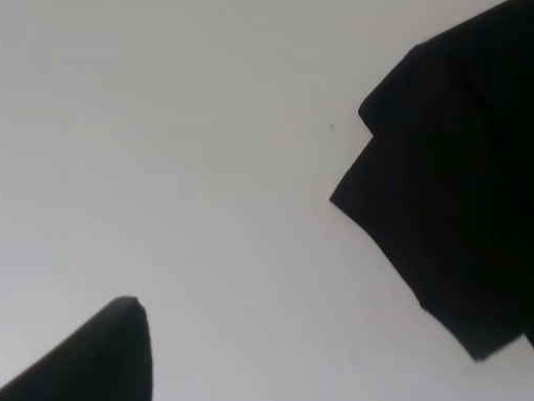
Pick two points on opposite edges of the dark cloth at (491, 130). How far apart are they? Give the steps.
True size ≈ 18.3 cm
Edge pixels: (491, 9), (491, 352)
Apparent size = 352 − 9 = 343 px
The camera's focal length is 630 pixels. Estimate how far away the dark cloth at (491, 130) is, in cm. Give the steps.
Distance = focal length × true size / apparent size = 630 × 18.3 / 343 = 33.6 cm
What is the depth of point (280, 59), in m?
0.363
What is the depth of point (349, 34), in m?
0.361
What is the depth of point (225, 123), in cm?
36.1
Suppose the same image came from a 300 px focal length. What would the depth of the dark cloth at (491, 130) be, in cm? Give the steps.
Distance = focal length × true size / apparent size = 300 × 18.3 / 343 = 16.0 cm
